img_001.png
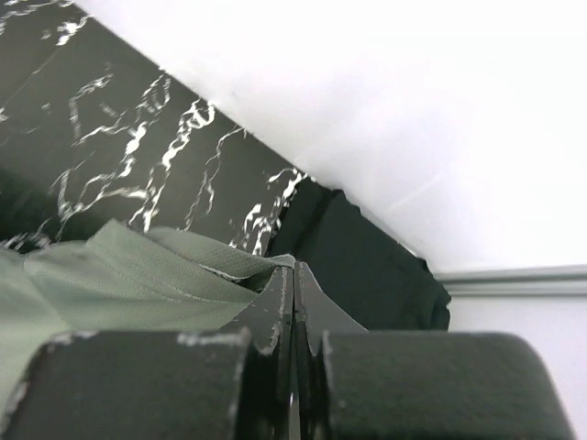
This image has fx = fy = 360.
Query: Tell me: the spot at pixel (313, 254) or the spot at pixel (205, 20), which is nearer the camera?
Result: The spot at pixel (205, 20).
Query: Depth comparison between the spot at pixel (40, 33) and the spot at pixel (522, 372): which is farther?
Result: The spot at pixel (40, 33).
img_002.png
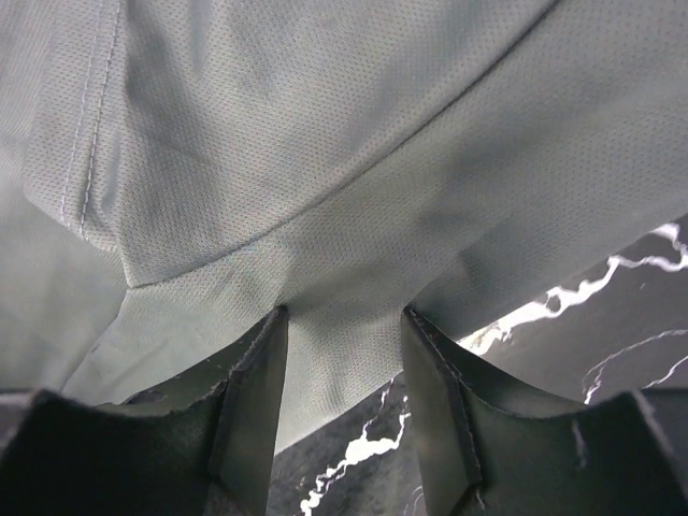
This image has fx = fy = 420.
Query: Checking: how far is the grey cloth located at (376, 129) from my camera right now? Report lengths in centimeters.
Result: 11.7 centimetres.
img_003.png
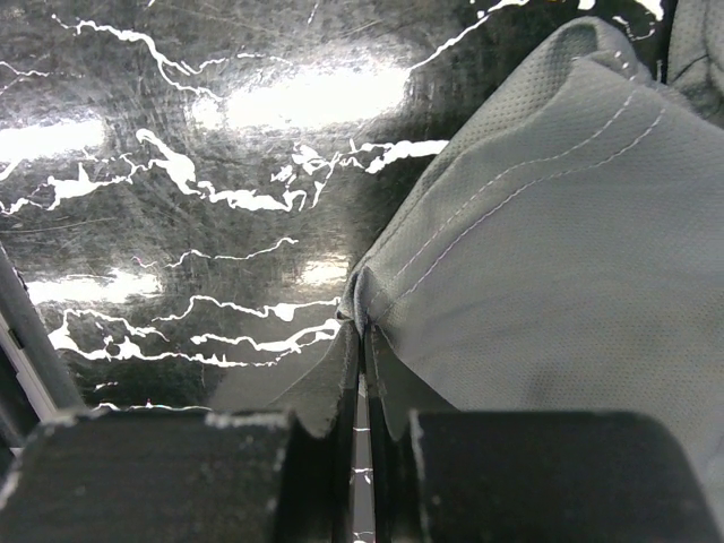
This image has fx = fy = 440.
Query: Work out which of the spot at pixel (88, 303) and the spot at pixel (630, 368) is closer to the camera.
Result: The spot at pixel (630, 368).
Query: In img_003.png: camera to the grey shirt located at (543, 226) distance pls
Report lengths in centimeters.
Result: 12.3 centimetres.
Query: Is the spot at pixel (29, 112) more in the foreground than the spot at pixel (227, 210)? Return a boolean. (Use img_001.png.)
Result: True
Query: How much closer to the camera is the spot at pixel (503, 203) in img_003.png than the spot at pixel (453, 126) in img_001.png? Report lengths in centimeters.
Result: 17.2 centimetres.
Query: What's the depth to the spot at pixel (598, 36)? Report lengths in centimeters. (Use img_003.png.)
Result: 10.1 centimetres.
